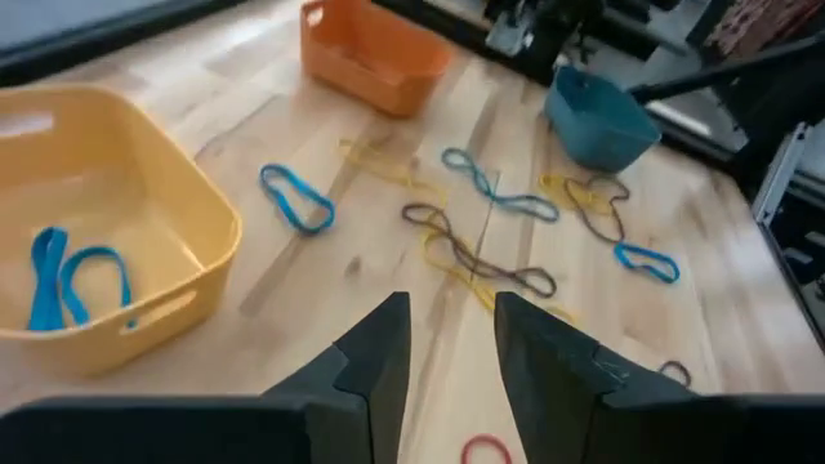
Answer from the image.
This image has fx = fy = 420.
Estimate the distance from the fingertips to the orange basket at (382, 58).
=> Straight-line range from the fingertips to the orange basket at (382, 58): 44.7 cm.
Give the up/down error between the gripper's forward axis and the teal basket at (609, 133), measured in the wrist camera view.
=> Viewed through the wrist-mounted camera, the teal basket at (609, 133) is displaced vertically from the gripper's boresight by 0.4 cm up.
Left or right: where is the yellow basket at (101, 179) relative to the jaws?
=> Measured against the claw, the yellow basket at (101, 179) lies left.
